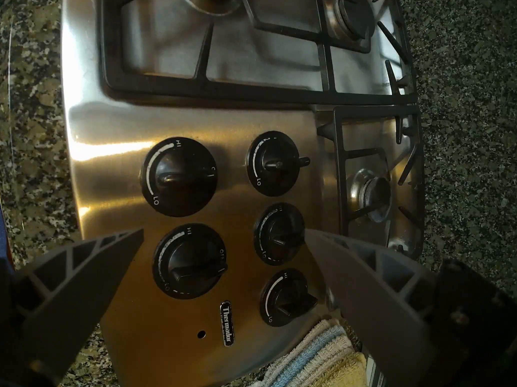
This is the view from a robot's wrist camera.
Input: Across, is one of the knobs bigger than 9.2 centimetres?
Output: No
